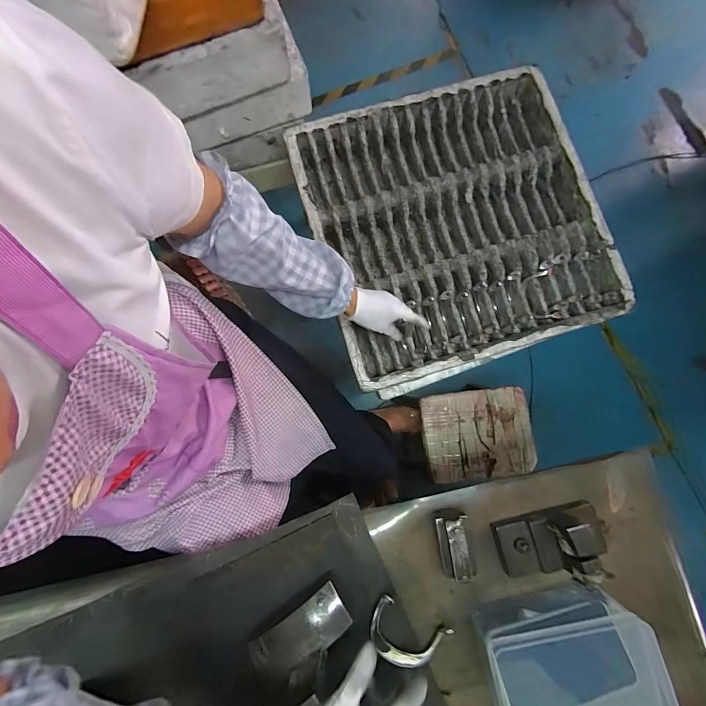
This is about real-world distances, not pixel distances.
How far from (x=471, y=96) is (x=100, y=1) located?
2.115ft

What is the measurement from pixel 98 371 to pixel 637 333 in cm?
170.7

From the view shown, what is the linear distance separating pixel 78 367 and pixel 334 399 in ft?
1.465

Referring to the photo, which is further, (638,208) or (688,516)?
(638,208)

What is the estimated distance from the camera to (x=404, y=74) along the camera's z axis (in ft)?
5.136

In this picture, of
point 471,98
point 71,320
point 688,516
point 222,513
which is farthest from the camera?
point 688,516

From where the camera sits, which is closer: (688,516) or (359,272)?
(359,272)

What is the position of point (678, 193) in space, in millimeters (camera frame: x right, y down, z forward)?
(1390, -680, 1418)

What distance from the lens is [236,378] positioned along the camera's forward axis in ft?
1.517

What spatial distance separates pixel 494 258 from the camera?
2.116ft

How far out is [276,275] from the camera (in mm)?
459

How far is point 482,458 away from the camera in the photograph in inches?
33.28

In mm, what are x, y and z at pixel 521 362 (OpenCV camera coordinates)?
(684, 37, 1350)

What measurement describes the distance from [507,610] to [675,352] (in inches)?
53.50

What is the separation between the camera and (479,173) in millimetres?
667

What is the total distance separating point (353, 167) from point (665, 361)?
138.7cm

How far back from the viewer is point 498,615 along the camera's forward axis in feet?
1.366

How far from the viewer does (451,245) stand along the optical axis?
26.51 inches

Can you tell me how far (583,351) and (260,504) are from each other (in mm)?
1299

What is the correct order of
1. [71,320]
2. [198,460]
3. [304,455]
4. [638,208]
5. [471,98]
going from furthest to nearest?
1. [638,208]
2. [471,98]
3. [304,455]
4. [198,460]
5. [71,320]

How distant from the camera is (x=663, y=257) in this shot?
4.285 feet

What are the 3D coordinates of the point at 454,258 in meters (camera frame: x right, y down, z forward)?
(0.197, -0.182, 0.643)

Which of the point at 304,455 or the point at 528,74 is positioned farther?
the point at 528,74
